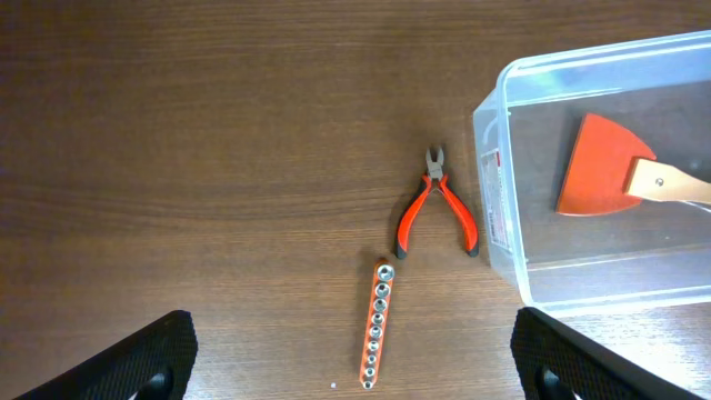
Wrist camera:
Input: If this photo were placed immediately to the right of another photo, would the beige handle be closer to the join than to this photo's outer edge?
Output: No
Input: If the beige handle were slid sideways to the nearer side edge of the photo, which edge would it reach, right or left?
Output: Right
